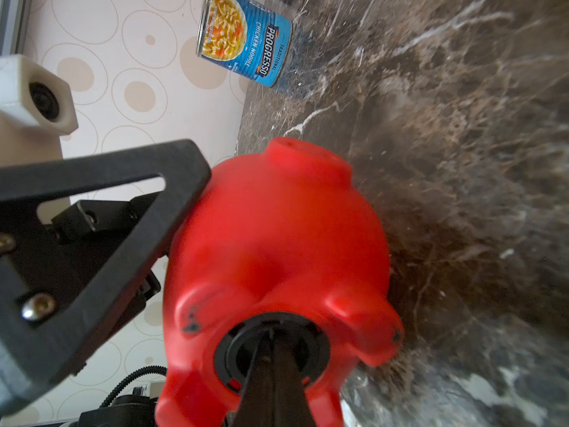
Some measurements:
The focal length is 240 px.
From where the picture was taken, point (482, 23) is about 10.5 cm away.
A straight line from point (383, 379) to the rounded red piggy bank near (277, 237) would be 9.4 cm long.
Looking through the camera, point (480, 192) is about 9.5 cm away.
